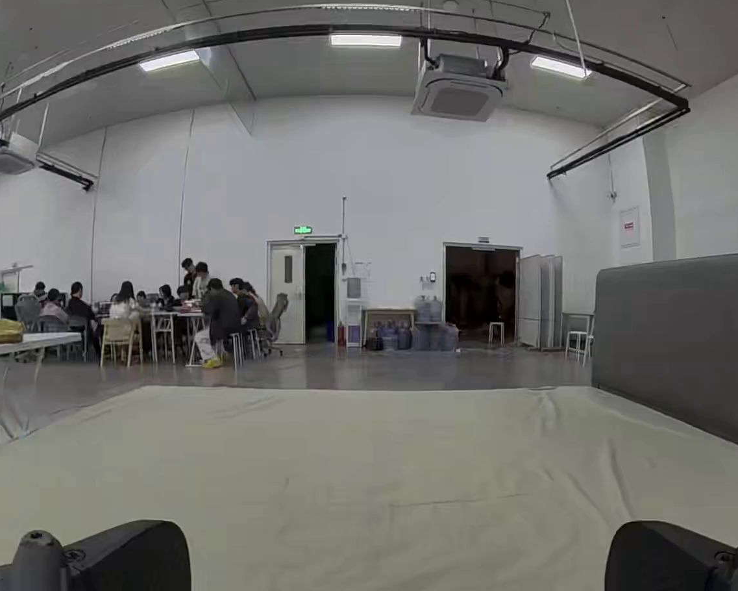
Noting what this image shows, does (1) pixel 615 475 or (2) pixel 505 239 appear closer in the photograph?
(1) pixel 615 475

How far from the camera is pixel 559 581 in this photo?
0.326m

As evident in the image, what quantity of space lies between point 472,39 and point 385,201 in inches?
164.45

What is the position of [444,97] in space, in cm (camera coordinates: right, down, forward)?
(85.8, -240.4, 402.9)

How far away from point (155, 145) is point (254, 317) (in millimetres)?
5249

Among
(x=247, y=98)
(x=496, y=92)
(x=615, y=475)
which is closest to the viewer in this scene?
(x=615, y=475)

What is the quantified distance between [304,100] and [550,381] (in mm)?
7134

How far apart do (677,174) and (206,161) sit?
10070mm

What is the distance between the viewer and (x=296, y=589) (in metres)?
0.350

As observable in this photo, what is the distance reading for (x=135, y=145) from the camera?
7140 mm

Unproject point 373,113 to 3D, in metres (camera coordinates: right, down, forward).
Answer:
(0.051, -3.884, 7.327)

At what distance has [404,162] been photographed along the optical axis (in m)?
7.352

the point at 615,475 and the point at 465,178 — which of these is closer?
the point at 615,475

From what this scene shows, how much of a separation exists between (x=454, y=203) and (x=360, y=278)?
248.5 centimetres

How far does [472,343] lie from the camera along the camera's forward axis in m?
7.492

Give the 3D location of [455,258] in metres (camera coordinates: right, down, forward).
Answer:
(1.823, -0.797, 7.665)

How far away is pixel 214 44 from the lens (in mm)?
3340

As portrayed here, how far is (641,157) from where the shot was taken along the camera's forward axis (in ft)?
20.592

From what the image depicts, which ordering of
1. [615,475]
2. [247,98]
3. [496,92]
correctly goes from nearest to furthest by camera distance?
[615,475] < [496,92] < [247,98]

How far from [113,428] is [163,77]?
7.605m

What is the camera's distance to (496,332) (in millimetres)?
7900

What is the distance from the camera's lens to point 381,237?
7327mm
